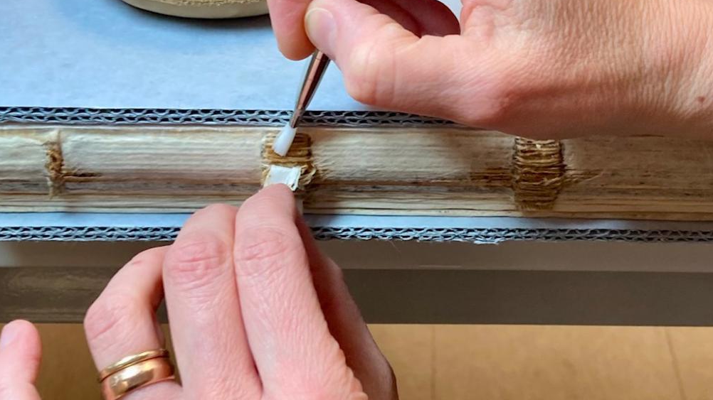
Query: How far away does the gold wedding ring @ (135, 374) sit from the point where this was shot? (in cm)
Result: Estimated at 38.2 centimeters.
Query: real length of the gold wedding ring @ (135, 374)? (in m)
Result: Approximately 0.020 meters.
